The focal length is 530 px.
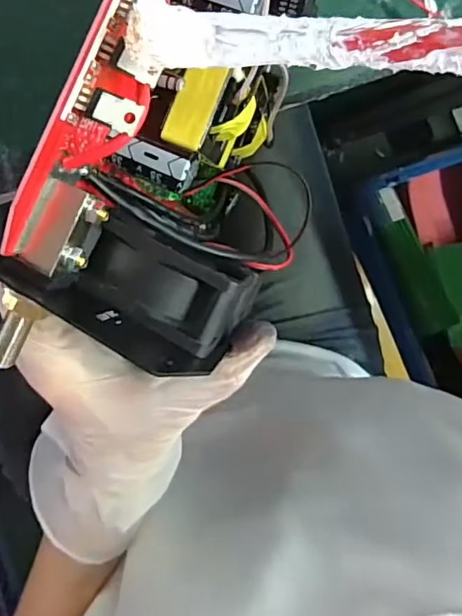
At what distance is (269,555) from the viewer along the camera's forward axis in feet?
0.830

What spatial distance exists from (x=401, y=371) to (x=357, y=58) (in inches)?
22.68

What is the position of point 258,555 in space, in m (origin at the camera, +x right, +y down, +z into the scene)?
(0.008, 0.085, 0.254)

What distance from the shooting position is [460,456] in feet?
0.905

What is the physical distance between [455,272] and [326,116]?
14.16 inches

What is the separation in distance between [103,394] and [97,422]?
16mm

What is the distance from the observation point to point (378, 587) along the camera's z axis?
0.232 m

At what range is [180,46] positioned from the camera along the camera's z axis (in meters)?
0.125

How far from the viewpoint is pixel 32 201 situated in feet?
0.486

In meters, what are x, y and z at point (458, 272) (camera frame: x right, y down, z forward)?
(0.372, -0.089, 0.935)

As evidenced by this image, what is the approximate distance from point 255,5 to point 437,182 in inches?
33.90

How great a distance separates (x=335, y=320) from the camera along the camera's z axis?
54.0cm

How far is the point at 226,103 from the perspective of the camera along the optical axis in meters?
0.179

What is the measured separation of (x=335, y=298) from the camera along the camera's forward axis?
54.2 cm

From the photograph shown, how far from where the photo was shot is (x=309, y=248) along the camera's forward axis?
0.523m

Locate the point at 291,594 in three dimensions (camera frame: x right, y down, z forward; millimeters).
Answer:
(19, 91, 238)
